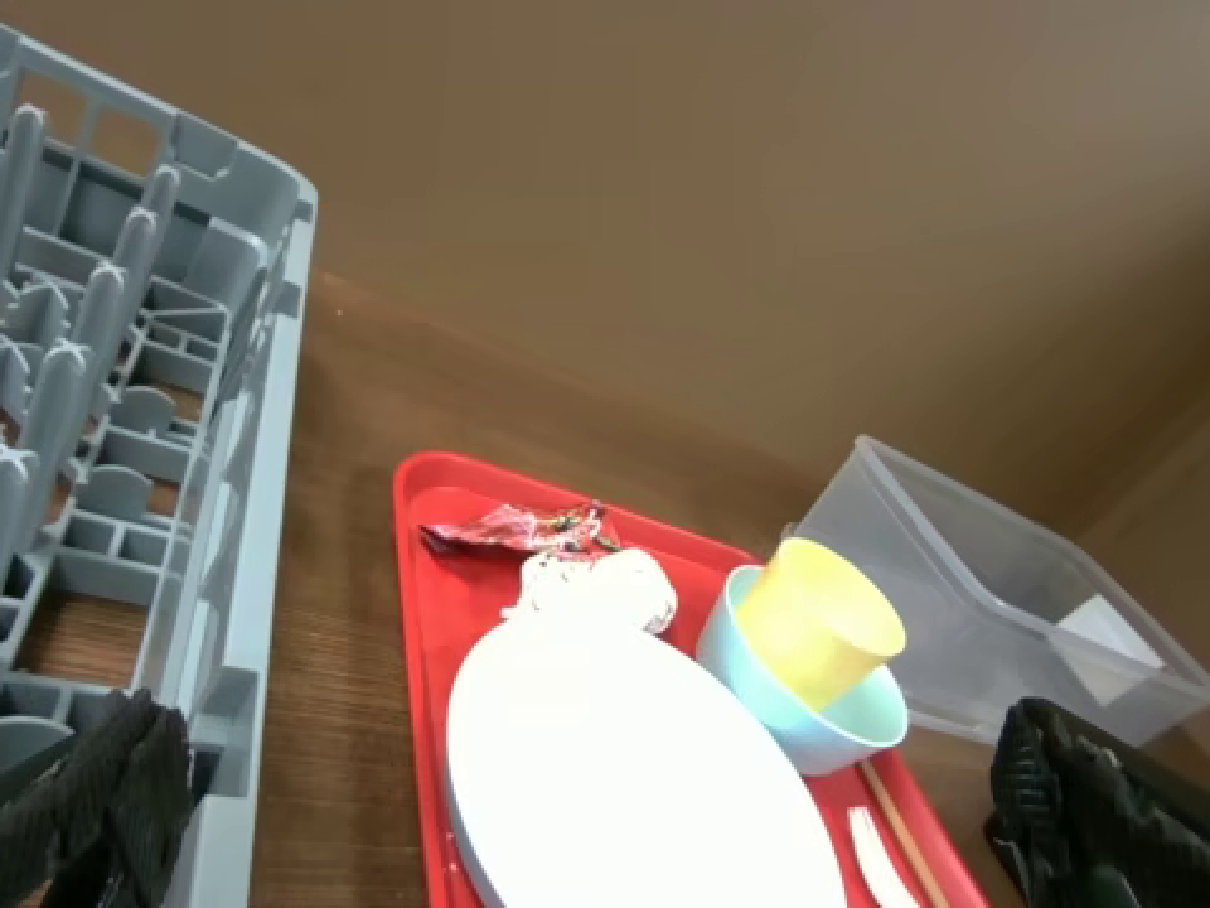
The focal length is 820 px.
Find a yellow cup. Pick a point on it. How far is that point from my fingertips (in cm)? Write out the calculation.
Where the fingertips would meet: pixel (583, 745), depth: about 9.5 cm
Yellow cup: pixel (823, 626), depth: about 37.3 cm
Forward = object depth - fingertip depth = 37.3 - 9.5 = 27.8 cm
Right of the fingertips: about 10.7 cm
Down from the fingertips: about 4.4 cm
Straight-line distance = sqrt(forward^2 + right^2 + down^2) = sqrt(27.8^2 + 10.7^2 + 4.4^2) = 30.1 cm
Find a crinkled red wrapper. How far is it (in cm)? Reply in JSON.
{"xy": [530, 530], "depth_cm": 43.9}
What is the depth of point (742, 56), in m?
0.563
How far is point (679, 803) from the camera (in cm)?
34.9
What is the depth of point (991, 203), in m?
0.681
